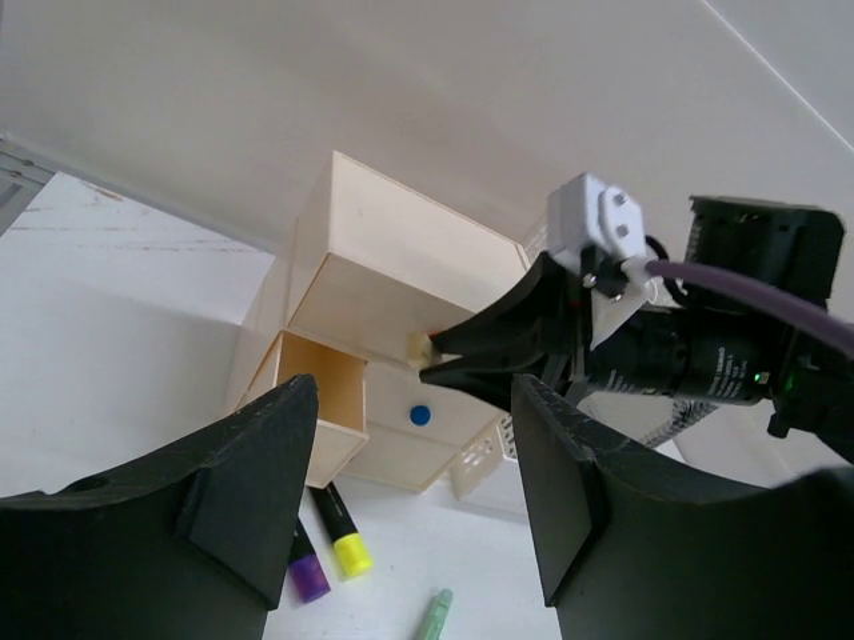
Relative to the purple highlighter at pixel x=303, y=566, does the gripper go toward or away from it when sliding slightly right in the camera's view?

away from

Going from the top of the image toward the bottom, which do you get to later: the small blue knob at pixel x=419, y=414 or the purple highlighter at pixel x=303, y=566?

the purple highlighter

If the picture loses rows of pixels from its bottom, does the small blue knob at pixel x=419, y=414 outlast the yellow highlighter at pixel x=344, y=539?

yes

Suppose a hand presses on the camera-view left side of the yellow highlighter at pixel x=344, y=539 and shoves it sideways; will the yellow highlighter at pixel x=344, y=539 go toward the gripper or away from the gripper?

toward the gripper

